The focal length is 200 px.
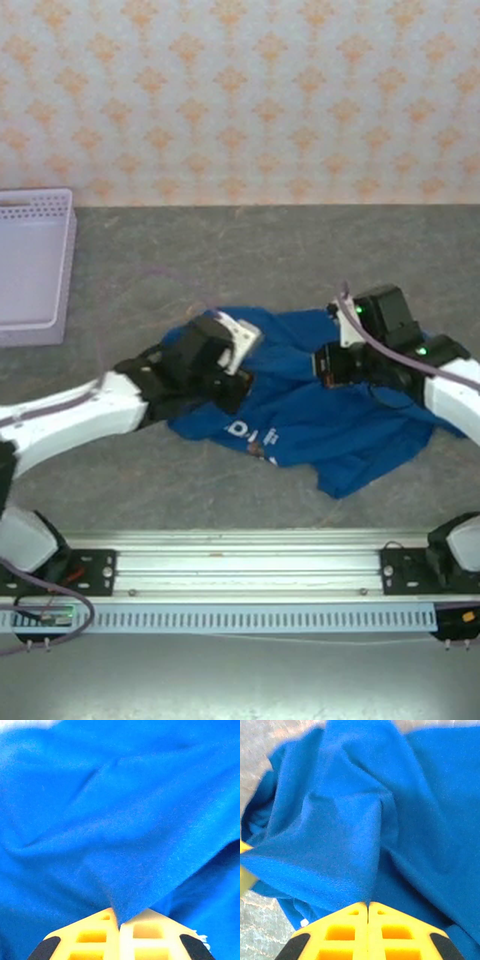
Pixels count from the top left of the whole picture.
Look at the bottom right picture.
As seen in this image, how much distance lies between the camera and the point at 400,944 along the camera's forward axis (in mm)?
58

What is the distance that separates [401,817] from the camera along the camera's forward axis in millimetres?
211

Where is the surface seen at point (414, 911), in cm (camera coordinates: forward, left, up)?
(17.9, -5.1, -6.6)

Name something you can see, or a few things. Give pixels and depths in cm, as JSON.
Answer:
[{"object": "t-shirt", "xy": [447, 820], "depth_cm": 20.0}]

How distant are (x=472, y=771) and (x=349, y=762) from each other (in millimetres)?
135

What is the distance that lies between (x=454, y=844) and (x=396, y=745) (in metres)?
0.13

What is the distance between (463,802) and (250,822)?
30.4cm

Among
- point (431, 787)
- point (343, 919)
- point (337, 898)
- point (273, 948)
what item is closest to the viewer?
point (343, 919)

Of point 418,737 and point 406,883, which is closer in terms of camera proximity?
point 406,883

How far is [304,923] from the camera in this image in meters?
0.24

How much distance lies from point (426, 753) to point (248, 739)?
1.098ft

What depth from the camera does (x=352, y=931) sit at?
7.1 centimetres

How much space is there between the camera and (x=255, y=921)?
299 millimetres

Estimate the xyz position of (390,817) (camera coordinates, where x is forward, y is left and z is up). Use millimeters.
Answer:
(205, -32, 24)

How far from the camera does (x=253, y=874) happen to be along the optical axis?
0.520ft

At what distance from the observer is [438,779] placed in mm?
211

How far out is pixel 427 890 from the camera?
177 millimetres

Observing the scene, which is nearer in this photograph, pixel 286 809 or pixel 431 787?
pixel 431 787
